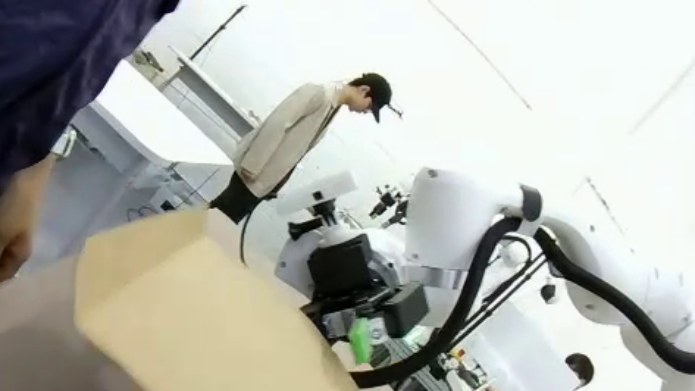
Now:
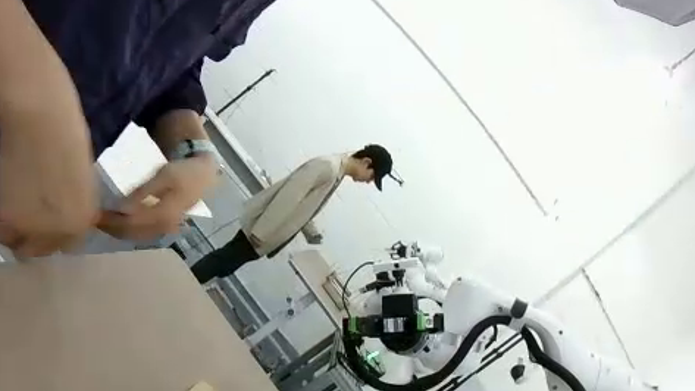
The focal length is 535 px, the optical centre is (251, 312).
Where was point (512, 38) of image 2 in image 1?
out of view
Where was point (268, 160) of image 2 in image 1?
[252, 100]
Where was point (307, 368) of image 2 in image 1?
hidden
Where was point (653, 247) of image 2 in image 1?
[657, 150]
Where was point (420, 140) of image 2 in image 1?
[409, 61]
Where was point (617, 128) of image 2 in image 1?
[609, 32]
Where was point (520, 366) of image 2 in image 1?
[550, 286]
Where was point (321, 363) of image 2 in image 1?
hidden
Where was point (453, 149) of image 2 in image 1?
[443, 67]
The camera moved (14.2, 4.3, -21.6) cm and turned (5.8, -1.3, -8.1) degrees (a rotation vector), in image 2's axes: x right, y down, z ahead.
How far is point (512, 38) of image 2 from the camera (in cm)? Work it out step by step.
Same point in image 1: out of view, so can't triangulate
Depth ≈ 345.8 cm
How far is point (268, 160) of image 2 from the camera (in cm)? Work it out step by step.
Same point in image 1: (252, 100)
Lens distortion: too large to triangulate
Depth ≈ 408.2 cm
